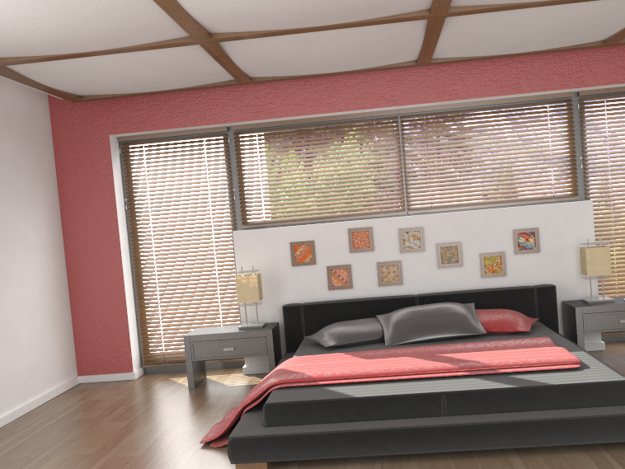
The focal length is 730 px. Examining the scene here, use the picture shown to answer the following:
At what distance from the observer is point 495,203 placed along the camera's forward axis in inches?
243

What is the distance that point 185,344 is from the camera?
5.67 m

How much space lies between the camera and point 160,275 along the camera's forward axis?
21.0ft

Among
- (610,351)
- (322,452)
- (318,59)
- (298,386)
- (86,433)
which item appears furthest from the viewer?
(610,351)

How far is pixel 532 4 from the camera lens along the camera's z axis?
14.0ft

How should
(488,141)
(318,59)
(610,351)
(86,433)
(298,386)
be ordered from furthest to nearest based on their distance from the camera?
(488,141) > (610,351) > (318,59) > (86,433) > (298,386)

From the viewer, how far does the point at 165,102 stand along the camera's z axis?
6188 mm

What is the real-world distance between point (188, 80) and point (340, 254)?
5.96ft

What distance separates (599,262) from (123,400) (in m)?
3.74

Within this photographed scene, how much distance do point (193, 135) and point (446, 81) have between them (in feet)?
7.19

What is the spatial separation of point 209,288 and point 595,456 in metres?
3.74

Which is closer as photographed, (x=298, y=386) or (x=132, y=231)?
(x=298, y=386)

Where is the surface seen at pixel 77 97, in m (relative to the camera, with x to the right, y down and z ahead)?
(-1.88, -1.09, 5.90)

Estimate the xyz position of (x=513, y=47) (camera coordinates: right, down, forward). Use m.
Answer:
(1.42, -1.32, 5.23)

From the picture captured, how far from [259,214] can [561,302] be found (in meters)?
2.60

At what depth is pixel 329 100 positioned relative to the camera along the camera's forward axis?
6067 millimetres

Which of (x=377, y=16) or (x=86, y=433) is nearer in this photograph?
(x=377, y=16)

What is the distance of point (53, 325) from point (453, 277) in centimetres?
329

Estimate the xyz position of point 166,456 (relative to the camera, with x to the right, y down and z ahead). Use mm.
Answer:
(-811, 1228, 4004)

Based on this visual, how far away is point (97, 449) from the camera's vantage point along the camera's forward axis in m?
4.25

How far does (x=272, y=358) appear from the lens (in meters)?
5.61

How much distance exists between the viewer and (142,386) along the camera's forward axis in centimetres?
592

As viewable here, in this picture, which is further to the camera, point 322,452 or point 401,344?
point 401,344
